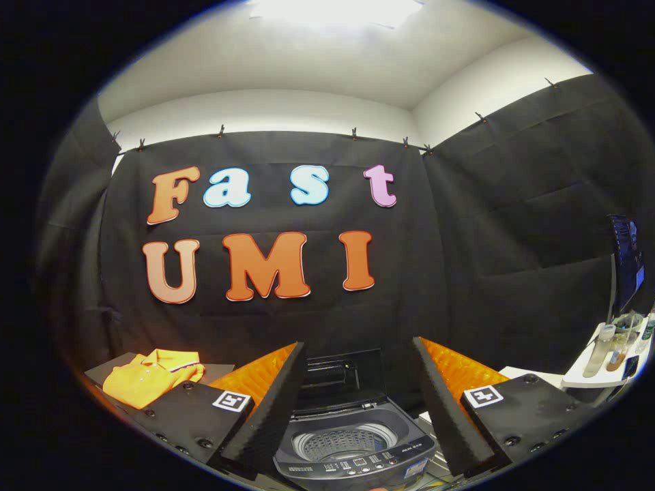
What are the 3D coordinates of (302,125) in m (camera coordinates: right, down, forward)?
(-0.245, -1.155, 1.632)

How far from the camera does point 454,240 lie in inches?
45.58

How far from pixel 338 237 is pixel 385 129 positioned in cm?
155.1

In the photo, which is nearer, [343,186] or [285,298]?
[285,298]

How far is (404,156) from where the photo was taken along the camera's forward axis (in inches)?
52.70

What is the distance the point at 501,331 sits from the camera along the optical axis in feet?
2.61

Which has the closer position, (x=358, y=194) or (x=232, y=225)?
(x=232, y=225)

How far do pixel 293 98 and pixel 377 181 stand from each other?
149.7 cm

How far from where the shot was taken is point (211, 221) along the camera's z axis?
963 mm

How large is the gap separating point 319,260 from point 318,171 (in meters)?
0.55

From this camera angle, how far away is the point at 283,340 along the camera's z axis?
91.4 cm

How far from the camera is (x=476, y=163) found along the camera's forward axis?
1020 millimetres

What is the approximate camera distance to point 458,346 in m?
1.03

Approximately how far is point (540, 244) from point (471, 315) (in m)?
0.59

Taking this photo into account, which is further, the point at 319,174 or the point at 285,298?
the point at 319,174

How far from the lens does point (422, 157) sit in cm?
140.4

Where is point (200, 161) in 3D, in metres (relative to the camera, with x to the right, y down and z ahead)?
(-0.718, -0.530, 1.018)

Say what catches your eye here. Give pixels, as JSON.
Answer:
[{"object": "square black-and-white marker tag", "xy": [230, 401]}]
